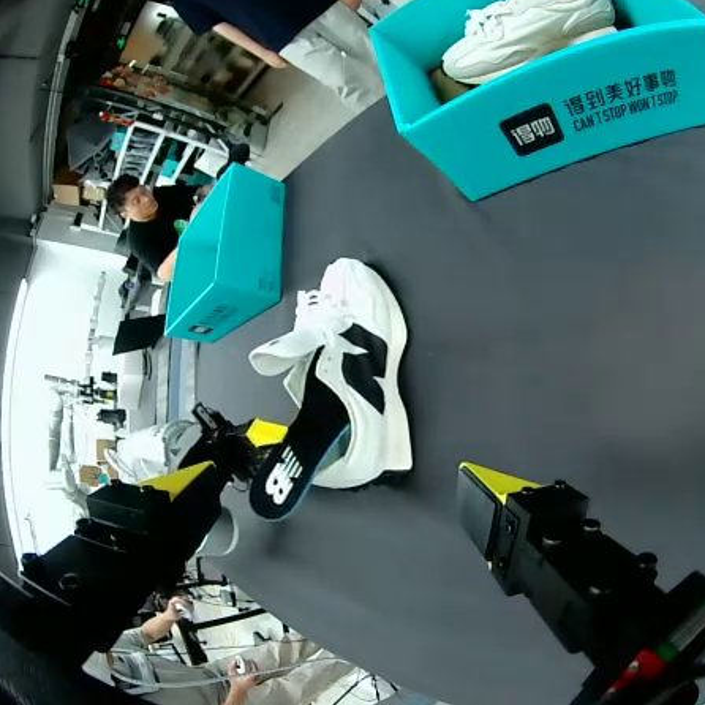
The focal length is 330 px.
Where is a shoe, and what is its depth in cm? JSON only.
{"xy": [343, 345], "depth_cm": 36.1}
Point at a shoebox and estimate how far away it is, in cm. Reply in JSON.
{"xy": [228, 271], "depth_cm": 55.6}
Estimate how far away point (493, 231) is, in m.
0.320
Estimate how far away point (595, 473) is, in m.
0.212
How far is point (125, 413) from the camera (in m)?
3.315
